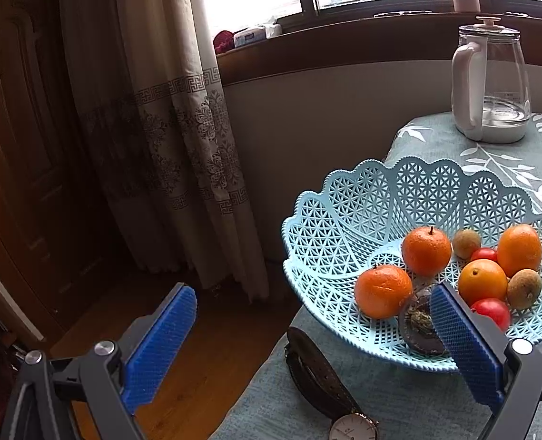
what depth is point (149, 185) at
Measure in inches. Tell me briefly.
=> About 47.8 inches.
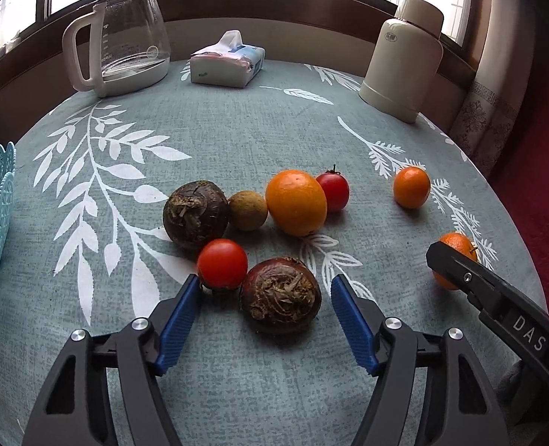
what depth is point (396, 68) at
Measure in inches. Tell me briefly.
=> About 11.1 inches.
